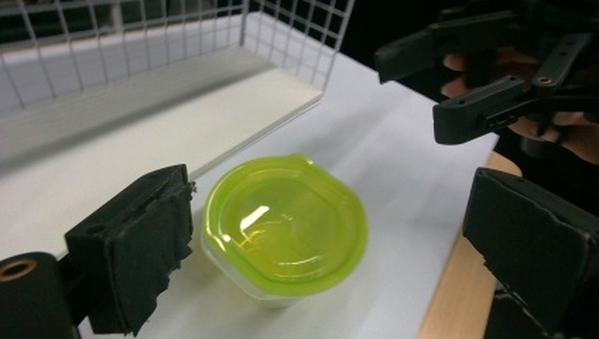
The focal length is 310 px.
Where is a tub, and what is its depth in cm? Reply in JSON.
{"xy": [287, 228], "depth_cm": 19.9}
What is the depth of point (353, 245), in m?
0.193
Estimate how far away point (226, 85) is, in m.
0.372
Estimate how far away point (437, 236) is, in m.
0.297
